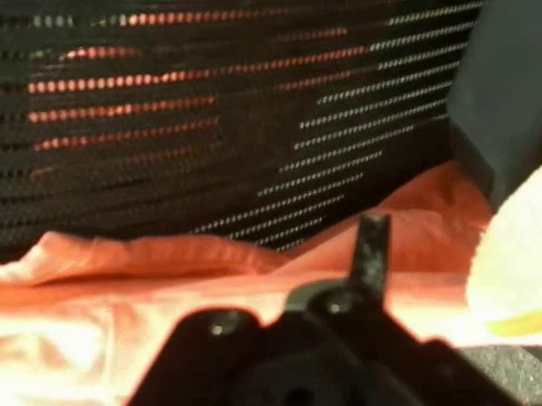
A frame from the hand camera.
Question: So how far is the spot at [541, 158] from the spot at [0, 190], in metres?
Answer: I get 0.152 m.

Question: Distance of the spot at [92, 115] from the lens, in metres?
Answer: Somewhere near 0.218 m.

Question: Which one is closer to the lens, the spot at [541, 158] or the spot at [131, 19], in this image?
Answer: That's the spot at [541, 158].

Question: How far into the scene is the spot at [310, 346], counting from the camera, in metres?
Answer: 0.116 m, roughly.

